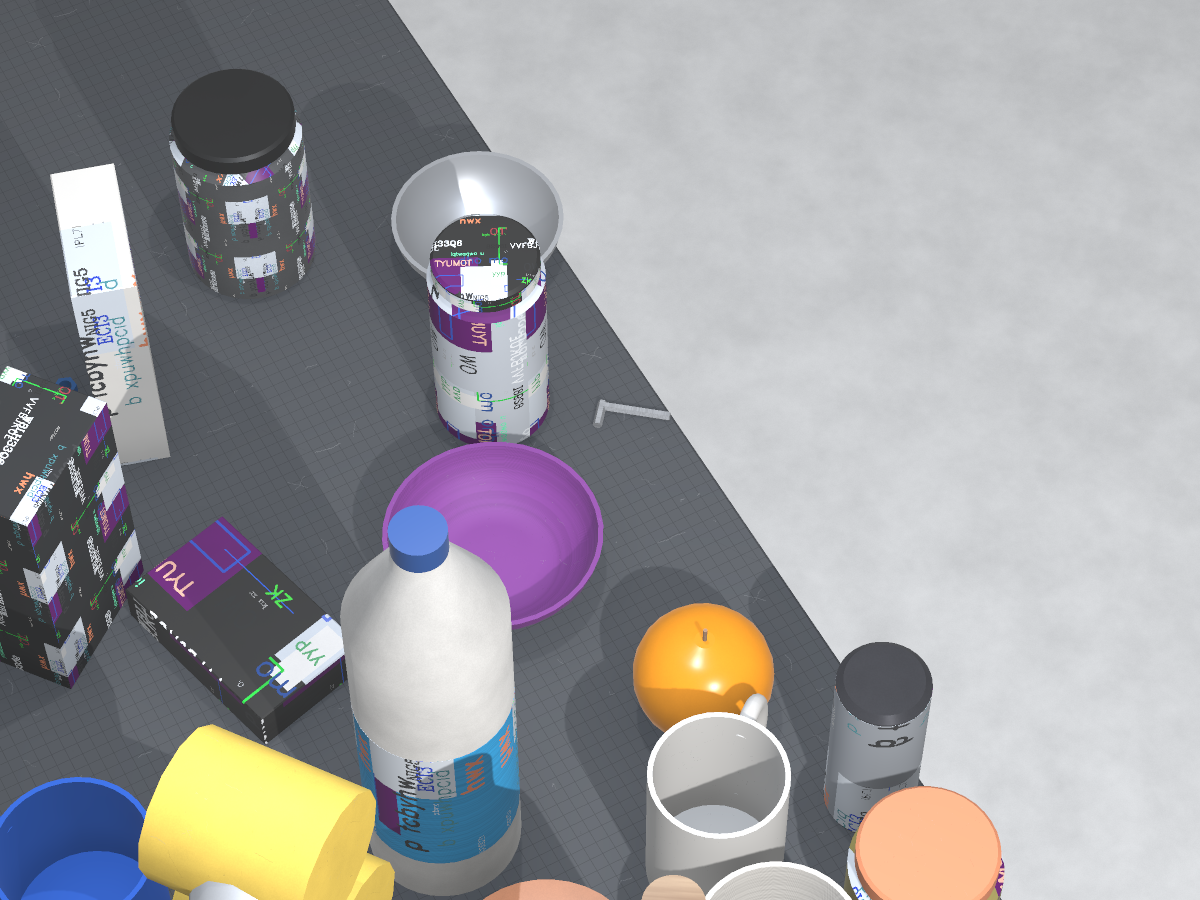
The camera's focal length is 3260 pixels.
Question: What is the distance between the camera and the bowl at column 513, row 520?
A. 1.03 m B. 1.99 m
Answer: B.

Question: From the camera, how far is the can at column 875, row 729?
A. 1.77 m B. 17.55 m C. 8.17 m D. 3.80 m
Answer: A.

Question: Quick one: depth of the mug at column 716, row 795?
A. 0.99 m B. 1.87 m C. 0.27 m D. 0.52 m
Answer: B.

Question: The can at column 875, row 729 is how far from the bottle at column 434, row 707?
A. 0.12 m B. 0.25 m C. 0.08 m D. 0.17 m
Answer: B.

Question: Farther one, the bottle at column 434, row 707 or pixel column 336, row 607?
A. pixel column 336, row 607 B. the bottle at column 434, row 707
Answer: A.

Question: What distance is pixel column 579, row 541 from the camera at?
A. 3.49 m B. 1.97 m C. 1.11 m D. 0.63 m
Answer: B.

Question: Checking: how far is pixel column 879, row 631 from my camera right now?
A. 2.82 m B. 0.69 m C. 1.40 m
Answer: A.

